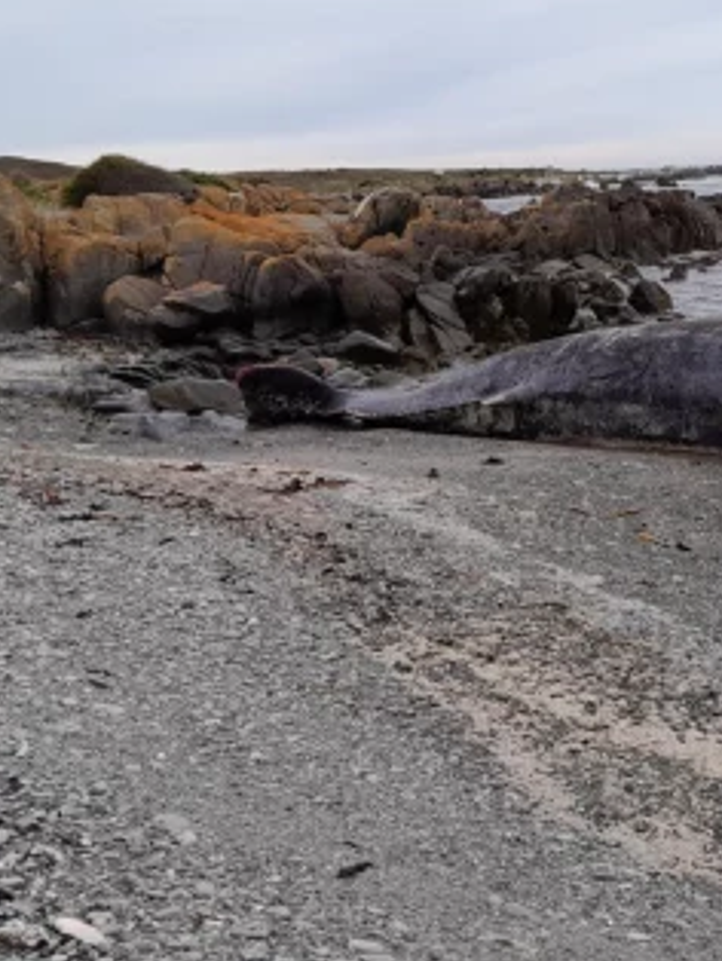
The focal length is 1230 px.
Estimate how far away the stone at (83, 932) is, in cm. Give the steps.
Edge pixels: (50, 918), (110, 945)
Physical size ≈ 16.8 cm
Apparent size = √((110 - 50)² + (945 - 918)²) = 66 px
Depth = focal length × physical size / apparent size = 1230 × 16.8 / 66 = 313.1 cm
